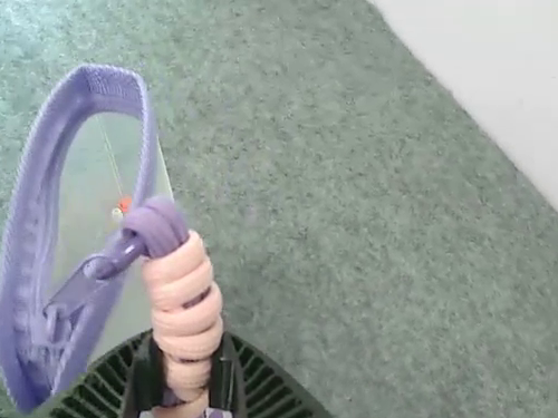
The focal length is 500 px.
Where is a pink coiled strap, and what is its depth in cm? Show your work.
Pixel: (181, 292)
Endpoints: (153, 331), (223, 326)
Span in pixels = √((223 - 153)² + (331 - 326)²) = 70 px
Physical span ≈ 1.6 cm
Depth = focal length × physical span / span in pixels = 500 × 1.6 / 70 = 11.4 cm
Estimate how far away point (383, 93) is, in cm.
45.6
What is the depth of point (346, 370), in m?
0.362
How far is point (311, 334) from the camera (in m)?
0.366
